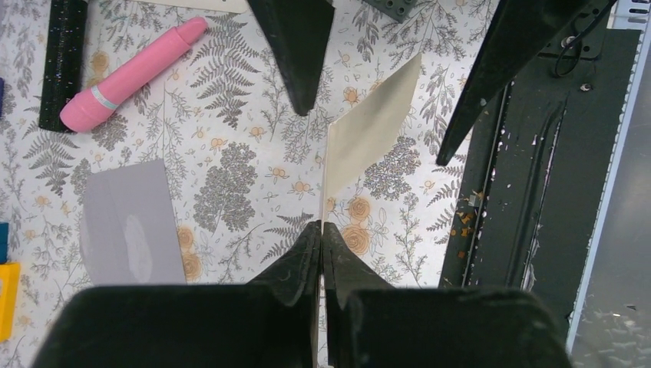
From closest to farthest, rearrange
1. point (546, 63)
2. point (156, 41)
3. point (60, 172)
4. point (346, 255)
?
1. point (346, 255)
2. point (546, 63)
3. point (156, 41)
4. point (60, 172)

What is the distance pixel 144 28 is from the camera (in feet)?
1.51

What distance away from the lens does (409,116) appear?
40.5 centimetres

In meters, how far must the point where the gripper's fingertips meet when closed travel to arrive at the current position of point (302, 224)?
0.29

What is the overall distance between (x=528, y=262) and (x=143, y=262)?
1.680 ft

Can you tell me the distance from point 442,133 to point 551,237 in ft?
0.57

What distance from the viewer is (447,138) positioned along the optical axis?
0.418ft

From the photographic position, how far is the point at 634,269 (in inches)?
14.55

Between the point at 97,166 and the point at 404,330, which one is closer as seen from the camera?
the point at 404,330

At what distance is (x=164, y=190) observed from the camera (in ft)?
1.52

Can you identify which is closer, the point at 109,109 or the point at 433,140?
the point at 433,140

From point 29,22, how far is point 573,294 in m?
0.83

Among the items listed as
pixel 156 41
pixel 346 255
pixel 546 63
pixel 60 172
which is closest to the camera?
pixel 346 255

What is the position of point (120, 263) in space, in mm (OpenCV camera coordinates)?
(-304, 112, 482)

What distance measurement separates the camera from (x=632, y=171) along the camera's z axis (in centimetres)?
36.6

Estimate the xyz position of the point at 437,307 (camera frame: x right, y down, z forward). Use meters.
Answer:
(0.011, 0.012, 0.032)

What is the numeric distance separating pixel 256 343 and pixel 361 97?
40.5 centimetres

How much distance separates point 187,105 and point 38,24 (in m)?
0.27

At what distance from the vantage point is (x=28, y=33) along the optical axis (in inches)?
19.34

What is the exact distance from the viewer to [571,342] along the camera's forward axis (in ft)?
1.26

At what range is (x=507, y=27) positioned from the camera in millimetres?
87

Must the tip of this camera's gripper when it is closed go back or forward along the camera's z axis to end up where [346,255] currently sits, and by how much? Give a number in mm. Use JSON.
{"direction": "back", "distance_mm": 48}

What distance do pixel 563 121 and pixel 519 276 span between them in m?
0.19

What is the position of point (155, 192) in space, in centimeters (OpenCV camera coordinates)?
(-24.4, 0.7, 46.7)

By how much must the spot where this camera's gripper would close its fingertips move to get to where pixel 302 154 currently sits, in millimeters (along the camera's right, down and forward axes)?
(-29, -62, 281)

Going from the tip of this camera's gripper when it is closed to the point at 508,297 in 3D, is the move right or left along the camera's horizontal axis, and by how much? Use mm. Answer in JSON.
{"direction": "right", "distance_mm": 20}
